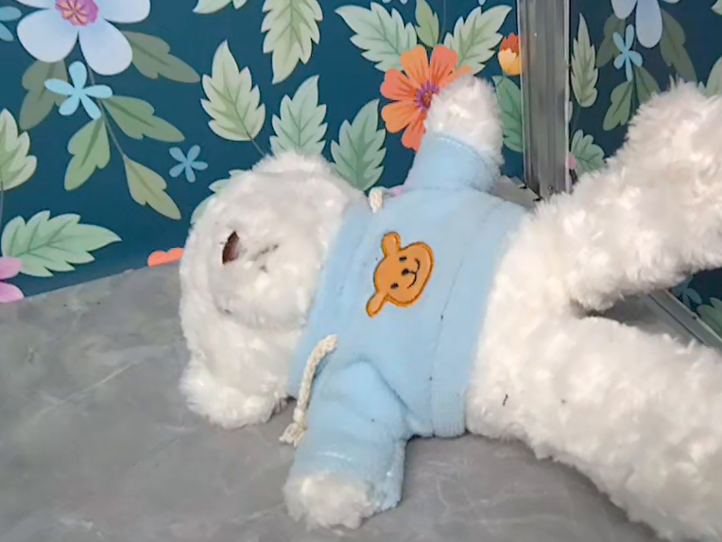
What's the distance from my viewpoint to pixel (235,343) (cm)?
33.5
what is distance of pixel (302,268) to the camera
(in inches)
12.3
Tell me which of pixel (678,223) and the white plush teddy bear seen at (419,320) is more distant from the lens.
white plush teddy bear seen at (419,320)
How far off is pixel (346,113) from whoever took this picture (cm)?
53.3
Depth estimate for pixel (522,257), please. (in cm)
29.1
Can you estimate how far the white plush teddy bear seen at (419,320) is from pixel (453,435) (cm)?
6.6
